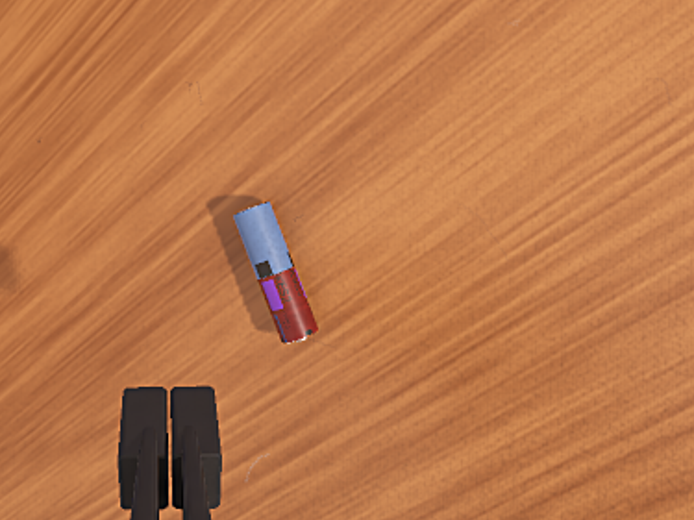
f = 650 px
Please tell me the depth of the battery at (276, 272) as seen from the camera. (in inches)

9.2 in

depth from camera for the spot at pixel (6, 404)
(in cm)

27.6 cm

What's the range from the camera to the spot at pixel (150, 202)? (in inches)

9.9 in

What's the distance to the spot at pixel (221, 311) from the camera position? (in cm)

25.4 cm

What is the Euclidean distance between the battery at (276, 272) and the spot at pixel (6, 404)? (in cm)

15.2 cm

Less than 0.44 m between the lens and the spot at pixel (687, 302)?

yes

